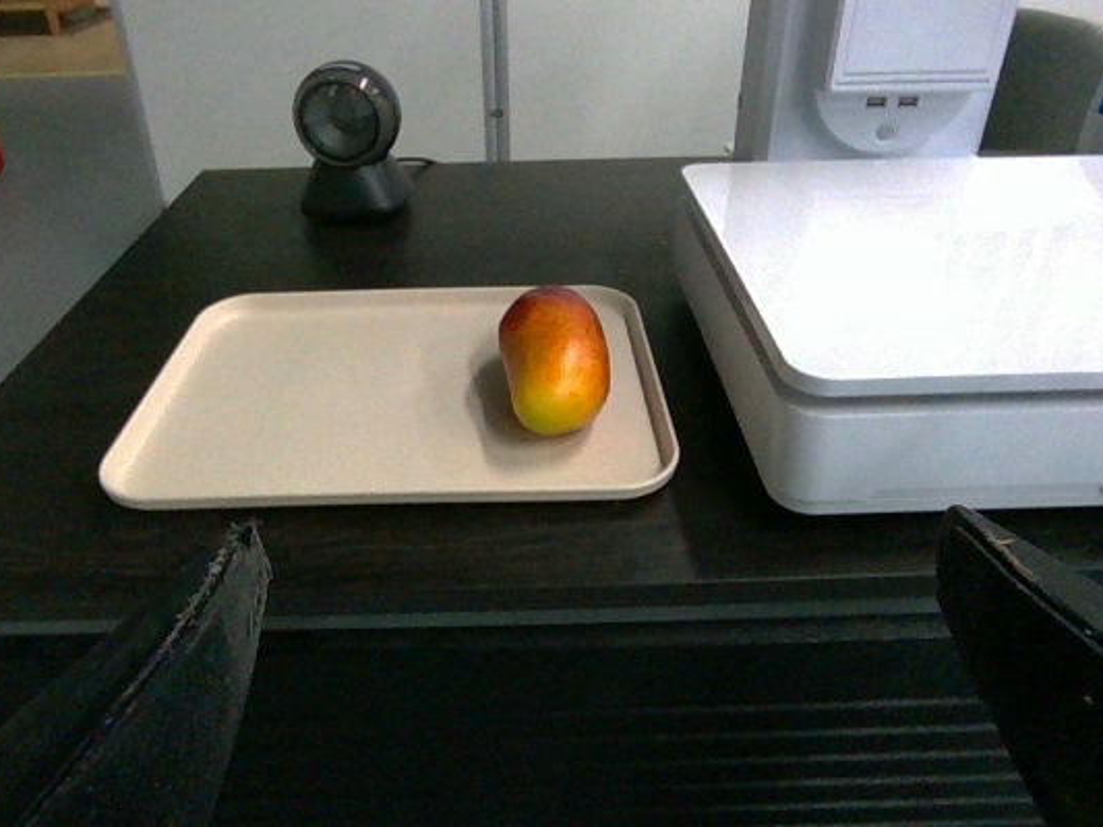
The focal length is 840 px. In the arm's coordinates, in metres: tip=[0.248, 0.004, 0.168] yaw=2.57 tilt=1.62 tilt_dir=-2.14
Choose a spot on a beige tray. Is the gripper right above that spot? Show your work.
Beige tray: pixel (317, 412)
Where the gripper would land: below the image
Error right in the image ≈ -0.128 m
Error up in the image ≈ 0.332 m
Image right, in the arm's axes = (cos(yaw), sin(yaw)) = (cos(2.57), sin(2.57)) = (-0.841, 0.541)
Image up, in the arm's axes = (-sin(yaw), cos(yaw)) = (-0.541, -0.841)
Move = error right × image right + error up × image up = -0.128 × (-0.841, 0.541) + 0.332 × (-0.541, -0.841) = (-0.072, -0.348) m
Goal = tip + move = (0.248, 0.004) + (-0.072, -0.348) = (0.176, -0.344) m
Length of the move = √((-0.072)² + (-0.348)²) = 0.355 m
Lined up (within 0.02 m)? 0.355 ≥ 0.02, so no
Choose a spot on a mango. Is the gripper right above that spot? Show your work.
Mango: pixel (555, 362)
Where the gripper would land: below the image
Error right in the image ≈ 0.008 m
Error up in the image ≈ 0.305 m
Image right, in the arm's axes = (cos(yaw), sin(yaw)) = (cos(2.57), sin(2.57)) = (-0.841, 0.541)
Image up, in the arm's axes = (-sin(yaw), cos(yaw)) = (-0.541, -0.841)
Move = error right × image right + error up × image up = 0.008 × (-0.841, 0.541) + 0.305 × (-0.541, -0.841) = (-0.172, -0.252) m
Goal = tip + move = (0.248, 0.004) + (-0.172, -0.252) = (0.076, -0.248) m
Length of the move = √((-0.172)² + (-0.252)²) = 0.305 m
Lined up (within 0.02 m)? 0.305 ≥ 0.02, so no
